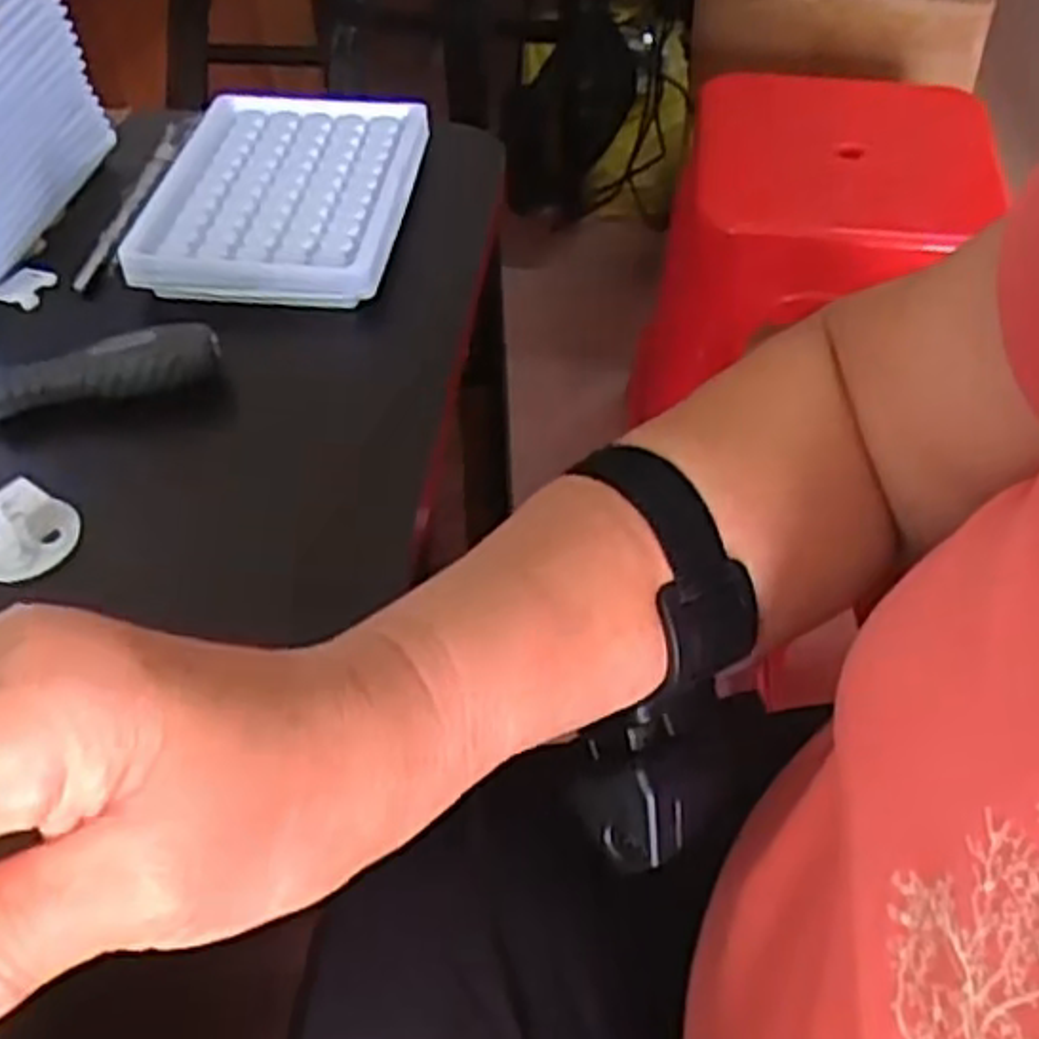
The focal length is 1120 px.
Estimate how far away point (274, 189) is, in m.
0.467
